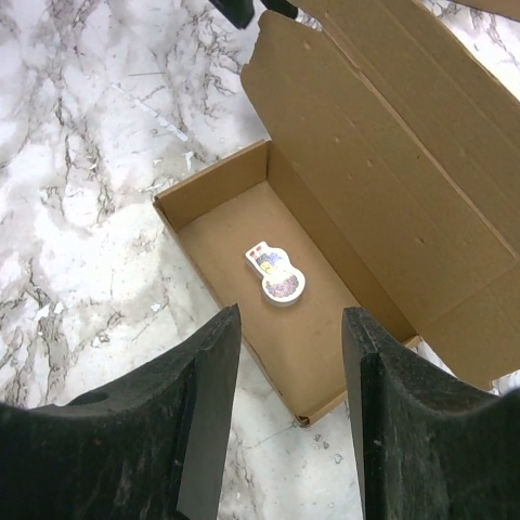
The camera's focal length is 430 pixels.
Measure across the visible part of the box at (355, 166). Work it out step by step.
Actual size ≈ 25.5 cm
Endpoints: (260, 32), (503, 374)
Apparent size = √((503 - 260)² + (374 - 32)²) = 420 px
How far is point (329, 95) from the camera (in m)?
0.255
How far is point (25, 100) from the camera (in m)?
0.364
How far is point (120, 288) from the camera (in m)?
0.314
